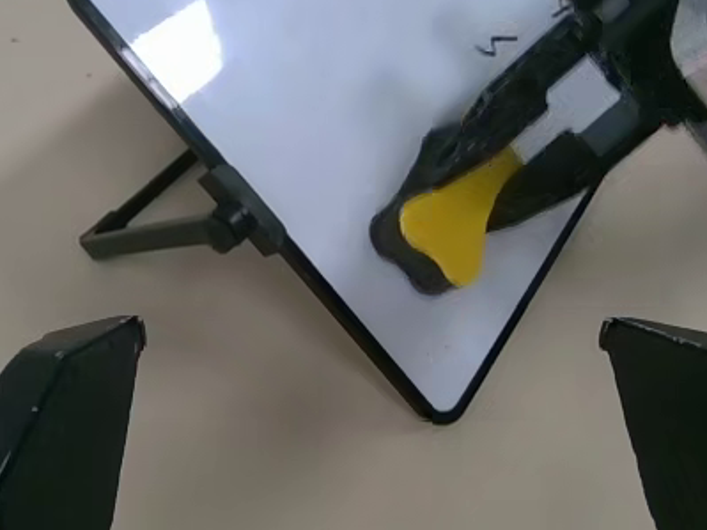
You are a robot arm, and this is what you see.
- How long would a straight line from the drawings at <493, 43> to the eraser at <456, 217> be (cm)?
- 8.0 cm
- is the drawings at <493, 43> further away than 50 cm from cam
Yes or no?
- No
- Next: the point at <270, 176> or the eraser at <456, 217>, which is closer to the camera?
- The point at <270, 176>
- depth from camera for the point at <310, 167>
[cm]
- 21.0 cm
